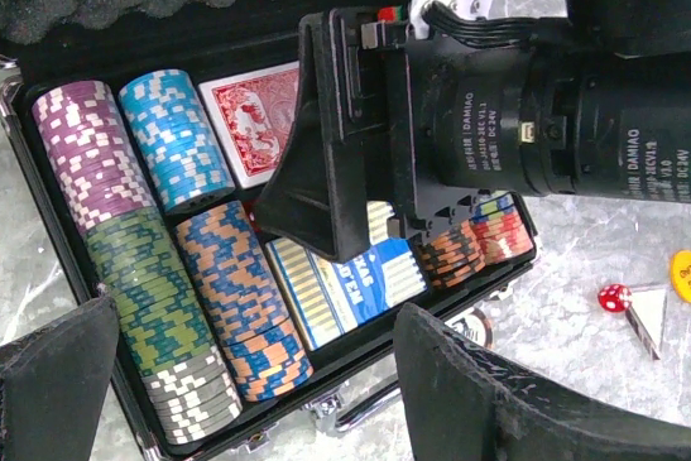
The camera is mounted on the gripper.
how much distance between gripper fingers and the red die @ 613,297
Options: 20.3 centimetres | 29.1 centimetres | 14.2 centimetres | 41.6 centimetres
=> 41.6 centimetres
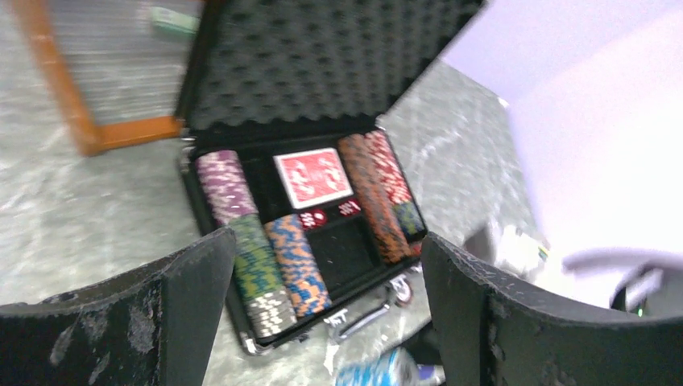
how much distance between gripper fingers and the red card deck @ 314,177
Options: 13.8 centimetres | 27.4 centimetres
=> 27.4 centimetres
